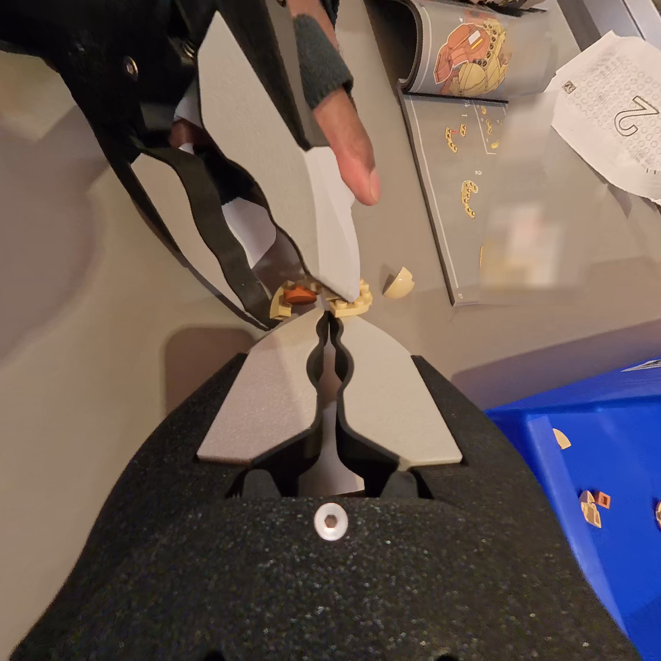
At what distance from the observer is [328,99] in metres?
0.097

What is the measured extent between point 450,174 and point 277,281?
165 millimetres

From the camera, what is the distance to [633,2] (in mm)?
366

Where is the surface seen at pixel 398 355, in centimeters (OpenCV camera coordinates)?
(2.4, 0.9, 9.6)

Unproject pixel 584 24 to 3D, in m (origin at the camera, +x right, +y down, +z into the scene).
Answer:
(0.297, -0.358, 0.324)

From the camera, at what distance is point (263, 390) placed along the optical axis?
81 millimetres

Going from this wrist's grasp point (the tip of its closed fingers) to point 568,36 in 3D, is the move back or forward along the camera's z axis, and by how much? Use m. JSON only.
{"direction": "forward", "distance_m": 0.166}

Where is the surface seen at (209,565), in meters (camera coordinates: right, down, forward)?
(-0.019, 0.037, 0.044)

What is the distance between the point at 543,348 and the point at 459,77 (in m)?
0.215

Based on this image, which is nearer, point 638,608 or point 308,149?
point 308,149

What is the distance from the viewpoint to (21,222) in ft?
0.483

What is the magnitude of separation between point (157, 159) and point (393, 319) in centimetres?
14.5

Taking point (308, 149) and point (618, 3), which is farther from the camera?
point (618, 3)

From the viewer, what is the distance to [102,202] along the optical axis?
15.9 centimetres

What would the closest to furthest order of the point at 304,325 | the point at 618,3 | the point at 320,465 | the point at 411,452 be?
the point at 411,452 < the point at 304,325 < the point at 320,465 < the point at 618,3

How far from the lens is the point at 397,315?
184 millimetres

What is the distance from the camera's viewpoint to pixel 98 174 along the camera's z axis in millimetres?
162

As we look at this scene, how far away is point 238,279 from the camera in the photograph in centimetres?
13.3

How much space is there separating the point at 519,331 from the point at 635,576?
6.54 inches

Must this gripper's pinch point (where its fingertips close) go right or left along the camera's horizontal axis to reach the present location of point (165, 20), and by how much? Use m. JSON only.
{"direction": "left", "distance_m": 0.048}

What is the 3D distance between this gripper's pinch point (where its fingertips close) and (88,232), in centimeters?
14.1

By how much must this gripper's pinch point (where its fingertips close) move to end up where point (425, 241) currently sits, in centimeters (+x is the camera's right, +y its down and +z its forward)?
(7.0, -5.6, 6.0)

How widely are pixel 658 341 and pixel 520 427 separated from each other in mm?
214

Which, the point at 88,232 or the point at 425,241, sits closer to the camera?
the point at 88,232

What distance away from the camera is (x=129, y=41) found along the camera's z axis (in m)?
0.087

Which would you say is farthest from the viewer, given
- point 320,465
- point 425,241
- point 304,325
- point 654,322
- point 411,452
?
point 654,322

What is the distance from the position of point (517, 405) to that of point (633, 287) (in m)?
0.189
